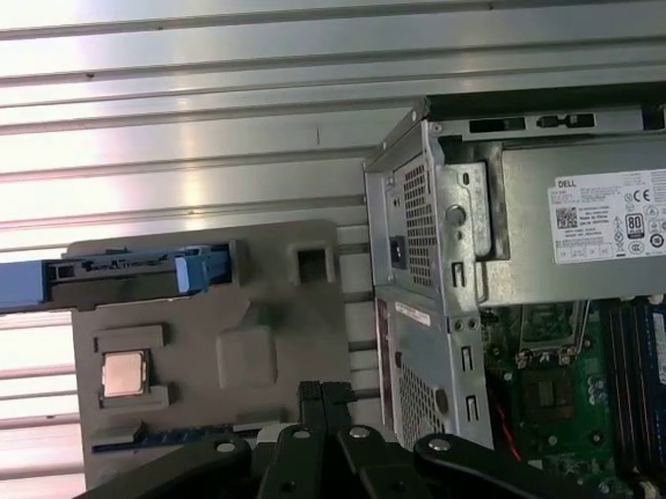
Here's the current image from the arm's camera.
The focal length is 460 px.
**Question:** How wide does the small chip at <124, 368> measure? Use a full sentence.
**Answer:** The width across the small chip at <124, 368> works out to 3.3 cm.

